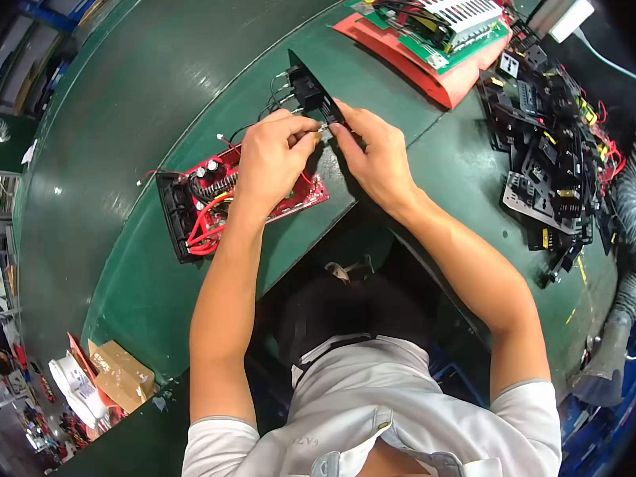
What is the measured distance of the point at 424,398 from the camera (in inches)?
8.74

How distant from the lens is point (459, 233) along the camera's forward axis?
9.67 inches

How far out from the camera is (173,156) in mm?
337

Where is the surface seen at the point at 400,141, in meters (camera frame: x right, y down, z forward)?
(0.089, -0.104, 0.235)

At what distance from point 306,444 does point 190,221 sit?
31.4 centimetres

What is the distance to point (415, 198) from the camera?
0.857 feet

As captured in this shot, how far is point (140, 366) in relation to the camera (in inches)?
14.14

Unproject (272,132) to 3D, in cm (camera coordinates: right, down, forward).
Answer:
(-4.5, -10.6, 22.4)

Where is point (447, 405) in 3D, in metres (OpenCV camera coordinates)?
(0.153, 0.190, 0.203)

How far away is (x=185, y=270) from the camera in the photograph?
34.6 cm

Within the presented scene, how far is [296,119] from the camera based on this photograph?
0.24 metres

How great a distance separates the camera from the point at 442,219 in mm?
250

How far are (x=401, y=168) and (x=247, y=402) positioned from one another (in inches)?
13.41

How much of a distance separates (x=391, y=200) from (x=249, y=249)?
6.40 inches

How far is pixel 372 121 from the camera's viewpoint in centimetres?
22.9

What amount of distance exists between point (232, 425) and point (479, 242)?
0.35m
